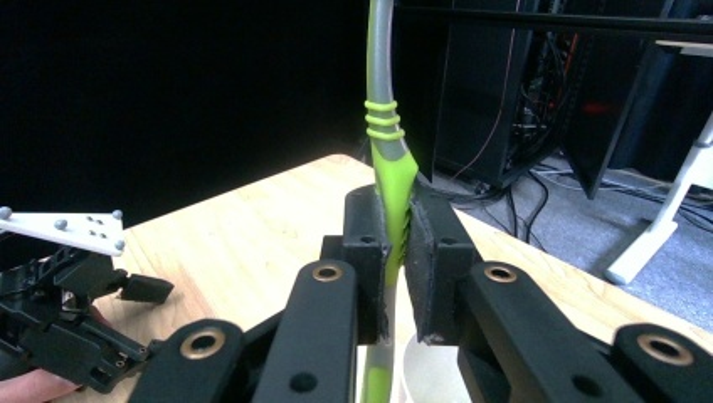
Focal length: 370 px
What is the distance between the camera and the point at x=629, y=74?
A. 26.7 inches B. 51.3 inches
B. 51.3 inches
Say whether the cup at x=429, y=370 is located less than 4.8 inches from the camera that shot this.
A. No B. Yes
A. No
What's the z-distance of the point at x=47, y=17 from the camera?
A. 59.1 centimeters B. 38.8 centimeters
A. 59.1 centimeters
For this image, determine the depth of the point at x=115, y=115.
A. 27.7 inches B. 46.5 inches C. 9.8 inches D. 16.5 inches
A. 27.7 inches
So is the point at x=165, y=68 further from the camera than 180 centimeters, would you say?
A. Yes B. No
B. No
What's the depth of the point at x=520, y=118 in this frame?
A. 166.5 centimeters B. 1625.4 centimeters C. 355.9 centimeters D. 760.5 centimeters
A. 166.5 centimeters
